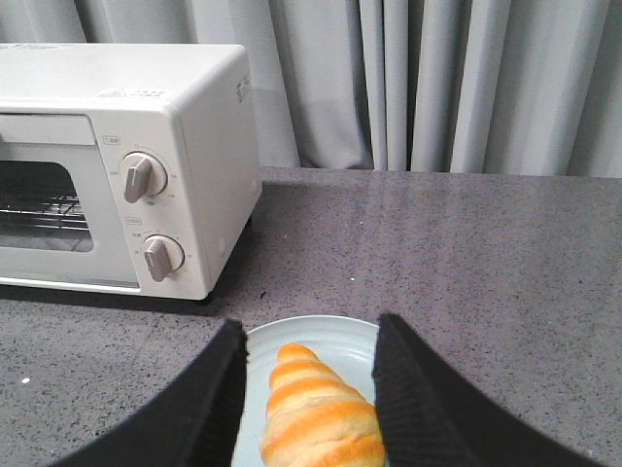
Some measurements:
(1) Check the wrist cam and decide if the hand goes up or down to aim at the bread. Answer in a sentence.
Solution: It's down.
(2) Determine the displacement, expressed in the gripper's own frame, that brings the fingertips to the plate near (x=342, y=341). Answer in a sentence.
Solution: Move the gripper 26 mm to the right, 163 mm down and 241 mm forward.
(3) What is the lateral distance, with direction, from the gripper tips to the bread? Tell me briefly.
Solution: Best guess: 5 mm to the right.
